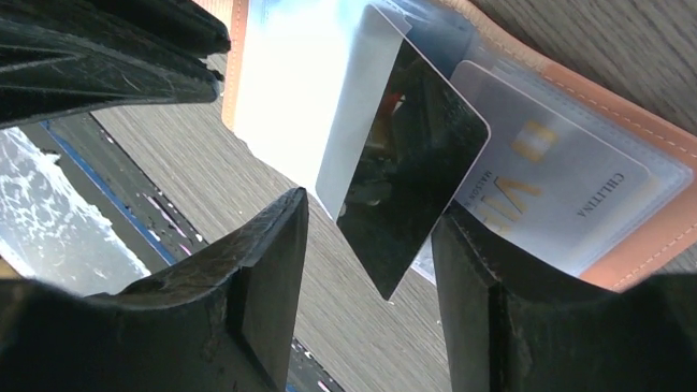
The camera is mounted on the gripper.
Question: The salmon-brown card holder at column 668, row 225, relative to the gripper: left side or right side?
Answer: right

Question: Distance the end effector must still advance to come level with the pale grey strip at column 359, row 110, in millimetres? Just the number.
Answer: 17

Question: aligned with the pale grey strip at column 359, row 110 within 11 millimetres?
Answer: No

